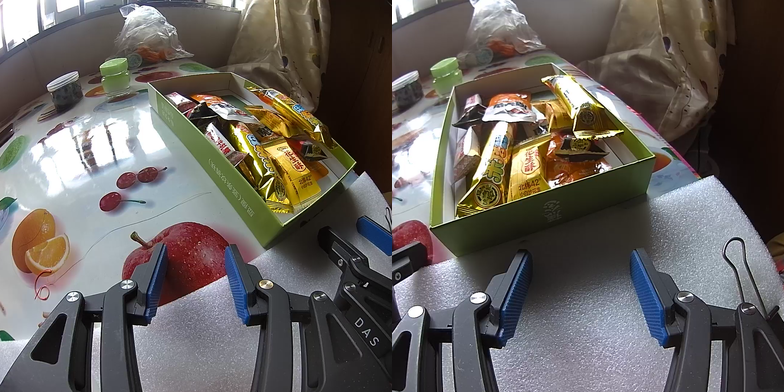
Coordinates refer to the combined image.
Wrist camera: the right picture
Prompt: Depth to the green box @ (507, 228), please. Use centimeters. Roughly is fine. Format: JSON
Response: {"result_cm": 13}

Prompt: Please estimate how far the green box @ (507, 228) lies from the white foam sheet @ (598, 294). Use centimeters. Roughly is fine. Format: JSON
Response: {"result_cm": 7}

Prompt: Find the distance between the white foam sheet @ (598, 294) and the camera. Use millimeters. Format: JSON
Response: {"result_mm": 112}

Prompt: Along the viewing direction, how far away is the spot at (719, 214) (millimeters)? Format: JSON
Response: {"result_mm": 141}

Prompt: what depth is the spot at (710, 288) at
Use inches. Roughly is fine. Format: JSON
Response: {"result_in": 4}

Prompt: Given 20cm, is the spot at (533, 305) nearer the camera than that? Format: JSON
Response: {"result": true}

